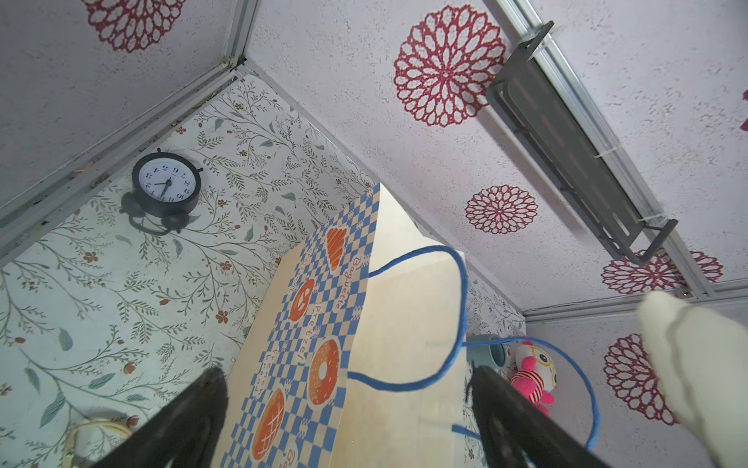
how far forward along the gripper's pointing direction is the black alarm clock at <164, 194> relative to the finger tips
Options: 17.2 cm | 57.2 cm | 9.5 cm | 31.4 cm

31.4 cm

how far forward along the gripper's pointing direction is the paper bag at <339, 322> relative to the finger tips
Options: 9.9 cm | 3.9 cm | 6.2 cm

9.9 cm

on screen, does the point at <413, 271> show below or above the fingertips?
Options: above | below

above

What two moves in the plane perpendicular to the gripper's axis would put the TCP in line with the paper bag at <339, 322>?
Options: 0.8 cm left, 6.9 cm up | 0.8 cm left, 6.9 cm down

0.8 cm left, 6.9 cm down

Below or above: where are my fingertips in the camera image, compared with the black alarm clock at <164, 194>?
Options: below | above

below

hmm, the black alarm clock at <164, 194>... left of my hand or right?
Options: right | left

left

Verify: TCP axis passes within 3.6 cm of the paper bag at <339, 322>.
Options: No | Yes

No

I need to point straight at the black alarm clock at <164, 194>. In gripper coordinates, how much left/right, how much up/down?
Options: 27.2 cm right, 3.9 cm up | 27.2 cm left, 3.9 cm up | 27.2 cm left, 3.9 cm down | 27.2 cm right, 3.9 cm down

27.2 cm left, 3.9 cm down

